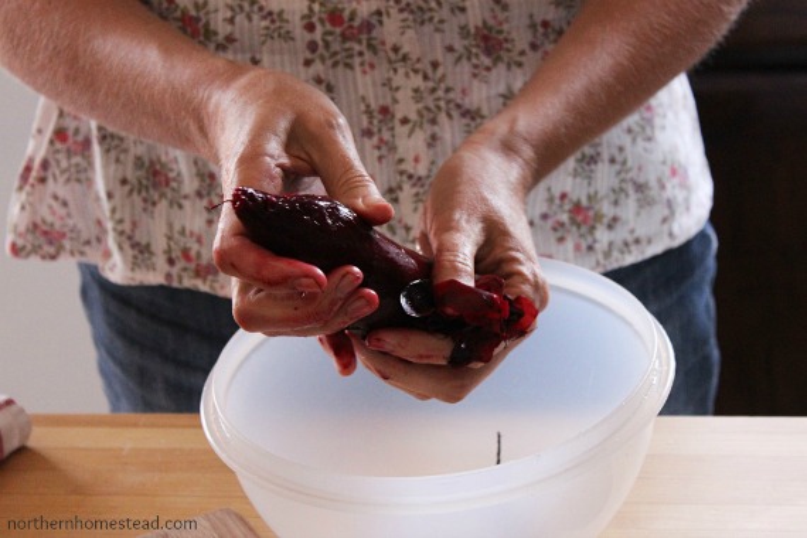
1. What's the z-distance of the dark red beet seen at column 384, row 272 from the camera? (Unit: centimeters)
94.6 centimeters.
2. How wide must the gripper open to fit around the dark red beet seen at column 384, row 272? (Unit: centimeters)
5.1 centimeters.
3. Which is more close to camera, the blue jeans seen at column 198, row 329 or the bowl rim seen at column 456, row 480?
The bowl rim.
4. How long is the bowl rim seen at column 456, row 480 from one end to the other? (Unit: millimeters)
233 millimeters.
